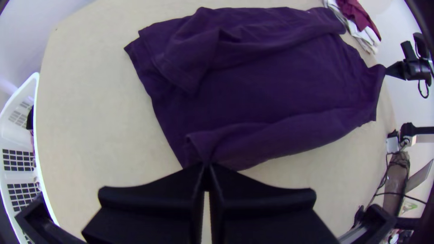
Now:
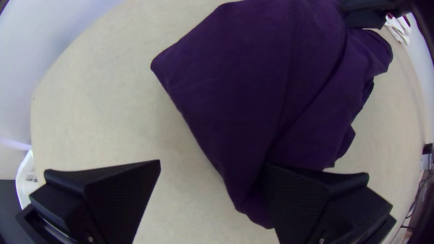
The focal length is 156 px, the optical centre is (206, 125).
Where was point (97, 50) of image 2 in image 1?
out of view
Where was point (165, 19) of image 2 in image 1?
out of view
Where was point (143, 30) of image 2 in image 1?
out of view
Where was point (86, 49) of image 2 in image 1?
out of view
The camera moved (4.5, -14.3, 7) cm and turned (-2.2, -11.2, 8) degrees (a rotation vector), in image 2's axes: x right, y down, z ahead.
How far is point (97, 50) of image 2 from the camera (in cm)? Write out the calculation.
Same point in image 1: out of view, so can't triangulate
Depth ≈ 17.5 cm
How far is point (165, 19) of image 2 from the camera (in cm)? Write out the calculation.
Same point in image 1: out of view, so can't triangulate
Depth ≈ 16.7 cm
